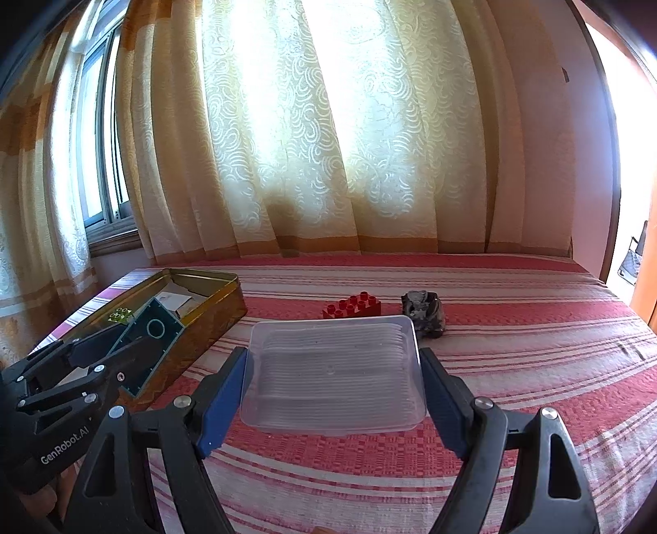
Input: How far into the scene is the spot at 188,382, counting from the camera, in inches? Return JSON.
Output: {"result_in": 8.4}
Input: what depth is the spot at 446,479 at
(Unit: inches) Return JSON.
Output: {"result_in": 4.5}
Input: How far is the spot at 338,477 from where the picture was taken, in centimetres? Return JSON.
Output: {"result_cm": 13.1}
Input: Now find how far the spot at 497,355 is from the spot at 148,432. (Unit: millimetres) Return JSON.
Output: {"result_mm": 278}
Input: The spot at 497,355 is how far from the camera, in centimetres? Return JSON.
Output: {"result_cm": 21.0}
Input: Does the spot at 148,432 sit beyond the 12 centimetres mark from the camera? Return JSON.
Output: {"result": false}
